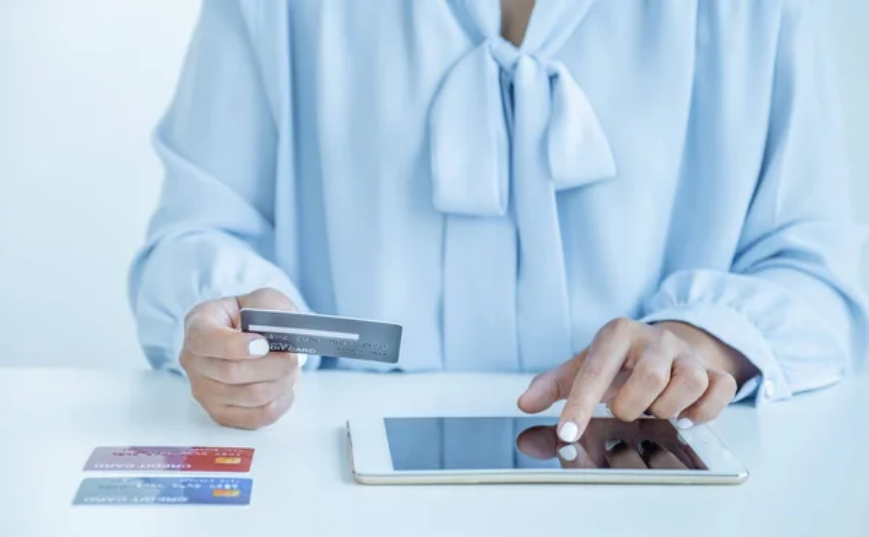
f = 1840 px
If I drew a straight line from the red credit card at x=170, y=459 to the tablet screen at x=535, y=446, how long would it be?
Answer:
Going straight from the red credit card at x=170, y=459 to the tablet screen at x=535, y=446 covers 188 mm.
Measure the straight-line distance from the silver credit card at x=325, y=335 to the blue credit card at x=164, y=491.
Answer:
The distance of the silver credit card at x=325, y=335 from the blue credit card at x=164, y=491 is about 127 mm.
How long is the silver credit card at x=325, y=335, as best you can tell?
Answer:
Tip to tip, the silver credit card at x=325, y=335 measures about 83 mm.
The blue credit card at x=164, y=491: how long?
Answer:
The length of the blue credit card at x=164, y=491 is about 84 mm.
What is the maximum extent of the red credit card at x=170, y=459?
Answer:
The estimate for the length of the red credit card at x=170, y=459 is 84 mm.
